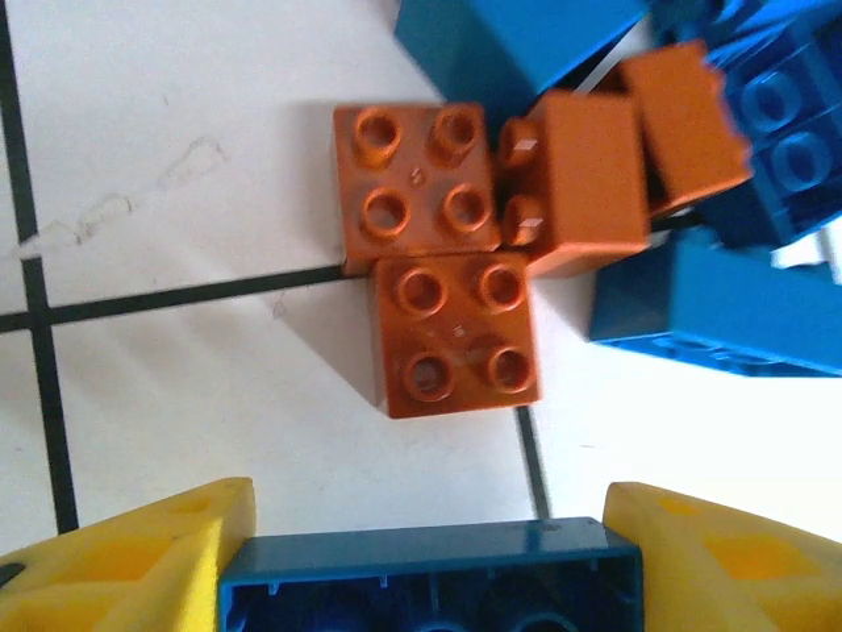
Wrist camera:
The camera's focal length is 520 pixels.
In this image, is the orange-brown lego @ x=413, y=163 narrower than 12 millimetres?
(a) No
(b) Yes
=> a
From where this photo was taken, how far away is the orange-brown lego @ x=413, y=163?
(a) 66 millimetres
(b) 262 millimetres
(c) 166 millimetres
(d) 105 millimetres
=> d
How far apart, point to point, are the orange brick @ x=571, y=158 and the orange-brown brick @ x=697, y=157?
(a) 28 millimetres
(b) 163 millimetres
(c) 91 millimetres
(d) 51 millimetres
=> a
